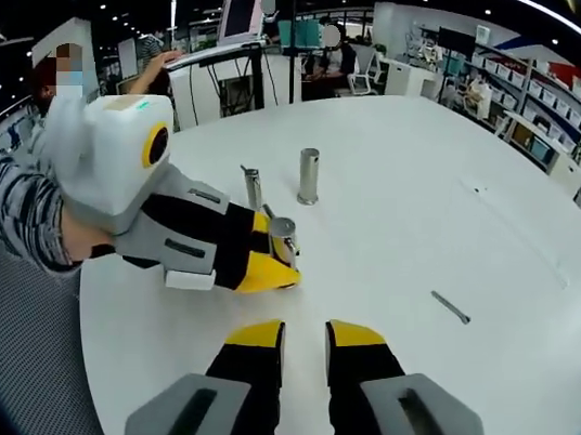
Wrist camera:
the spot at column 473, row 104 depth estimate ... 98.4 inches.
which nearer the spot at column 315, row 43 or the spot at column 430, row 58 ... The spot at column 315, row 43.
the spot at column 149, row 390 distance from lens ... 4.5 inches.
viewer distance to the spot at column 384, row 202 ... 10.6 inches.
